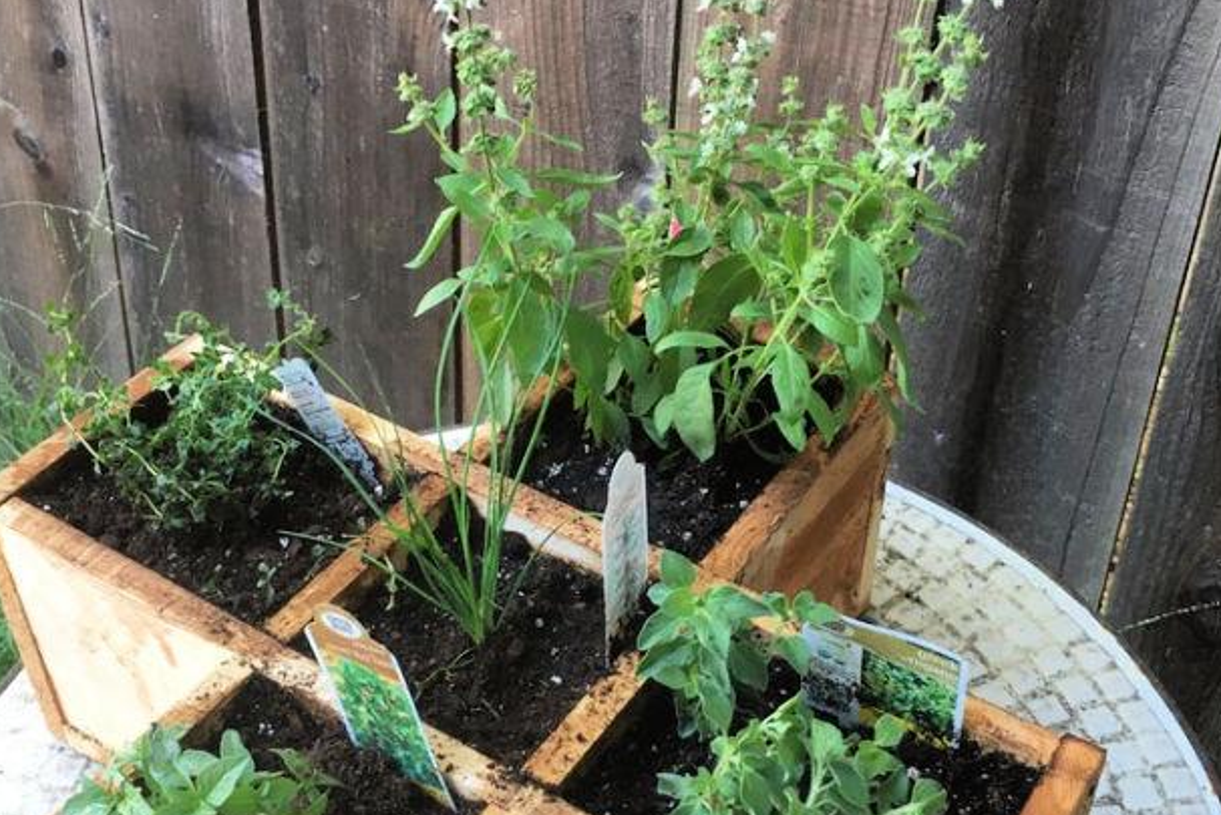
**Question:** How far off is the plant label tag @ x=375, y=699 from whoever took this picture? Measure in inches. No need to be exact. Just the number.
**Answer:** 41

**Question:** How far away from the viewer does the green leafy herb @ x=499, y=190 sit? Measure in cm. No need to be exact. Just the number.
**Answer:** 112

